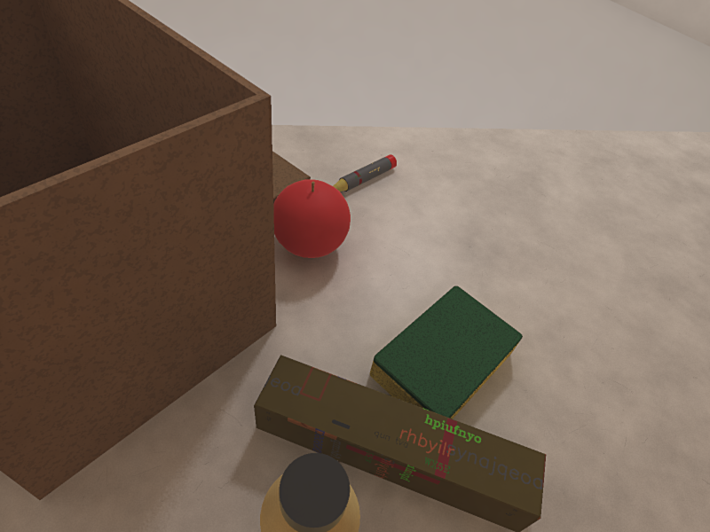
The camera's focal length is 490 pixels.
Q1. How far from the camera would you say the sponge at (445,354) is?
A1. Approx. 390 mm.

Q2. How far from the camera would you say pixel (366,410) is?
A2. Approx. 341 mm.

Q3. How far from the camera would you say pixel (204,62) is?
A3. Approx. 277 mm.

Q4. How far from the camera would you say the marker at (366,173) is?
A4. Approx. 551 mm.

